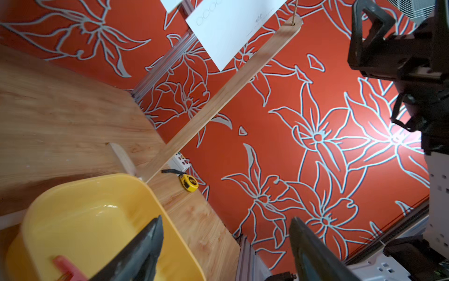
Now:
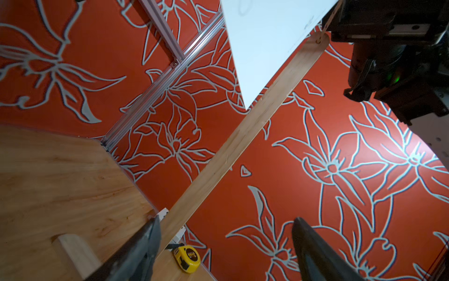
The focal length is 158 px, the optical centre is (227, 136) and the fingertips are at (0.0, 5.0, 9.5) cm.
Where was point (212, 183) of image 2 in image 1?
[202, 121]
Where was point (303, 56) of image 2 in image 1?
[279, 35]
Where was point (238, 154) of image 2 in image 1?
[222, 104]
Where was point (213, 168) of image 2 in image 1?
[204, 112]
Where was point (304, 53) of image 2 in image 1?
[279, 31]
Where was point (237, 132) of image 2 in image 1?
[223, 89]
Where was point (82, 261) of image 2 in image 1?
[123, 158]
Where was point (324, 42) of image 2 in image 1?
[298, 23]
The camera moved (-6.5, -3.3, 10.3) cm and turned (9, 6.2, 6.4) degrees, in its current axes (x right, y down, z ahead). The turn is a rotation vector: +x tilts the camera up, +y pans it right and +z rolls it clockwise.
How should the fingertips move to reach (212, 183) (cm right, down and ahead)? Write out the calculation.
Match in image 1: (202, 121)
Lens distortion: small, but non-square pixels can throw off triangulation
Depth ~ 21.3 cm
Right of the camera ~ -1.9 cm
Down from the camera ~ 6.1 cm
Offset = (right, down, depth) - fingertips = (-1.9, 6.1, 21.3) - (0.0, 5.0, 9.5) = (-1.9, 1.1, 11.8) cm
Between the fingers? no
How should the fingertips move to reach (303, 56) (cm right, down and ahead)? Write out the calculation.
Match in image 1: (279, 35)
Lens distortion: small
Without the rotation = (279, 35) rotated by (-9, -6.2, -6.4) degrees = (248, 65)
Shift in x = 248 - 303 = -55 px
Pixels from centre = 248 - 227 = 21 px
Depth = (focal length * move right - pixels from centre * move ahead) / shift = (158 * (-6.5) - 21 * 10.3) / (-55) = (-1027 - 216.3) / (-55) = -1243.3 / (-55) = 22.6 cm
Right of the camera ~ 11.0 cm
Down from the camera ~ -10.7 cm
Offset = (right, down, depth) - fingertips = (11.0, -10.7, 22.6) - (0.0, 5.0, 9.5) = (11.0, -15.7, 13.1) cm
Between the fingers? no
